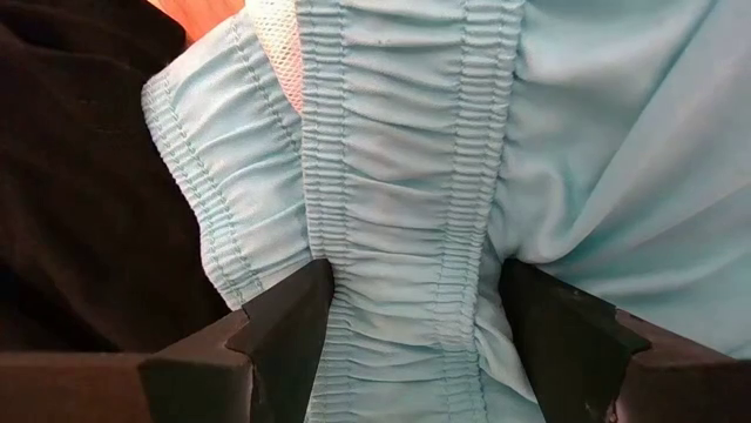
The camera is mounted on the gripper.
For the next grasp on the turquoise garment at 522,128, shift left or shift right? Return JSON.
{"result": "right"}

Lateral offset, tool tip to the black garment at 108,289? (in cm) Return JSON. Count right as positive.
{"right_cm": -9.6}

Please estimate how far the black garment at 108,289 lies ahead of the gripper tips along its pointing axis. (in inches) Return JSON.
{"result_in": 0.3}

